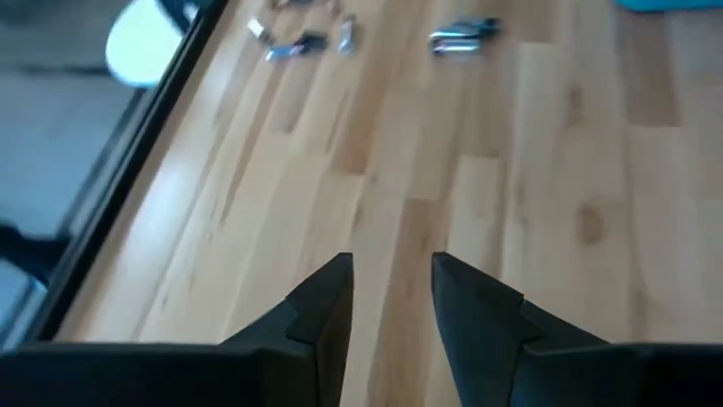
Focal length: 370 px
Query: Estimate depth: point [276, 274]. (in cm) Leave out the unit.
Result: 33.5
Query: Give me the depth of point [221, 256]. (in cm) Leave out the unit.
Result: 35.7
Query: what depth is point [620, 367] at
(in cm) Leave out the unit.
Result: 3.9
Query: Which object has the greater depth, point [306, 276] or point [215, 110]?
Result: point [215, 110]
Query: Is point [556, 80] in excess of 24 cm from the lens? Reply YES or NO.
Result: YES
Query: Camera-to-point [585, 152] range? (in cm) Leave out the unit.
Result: 31.4
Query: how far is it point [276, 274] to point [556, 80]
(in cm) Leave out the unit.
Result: 32.4
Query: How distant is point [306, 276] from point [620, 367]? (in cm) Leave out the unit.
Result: 30.3
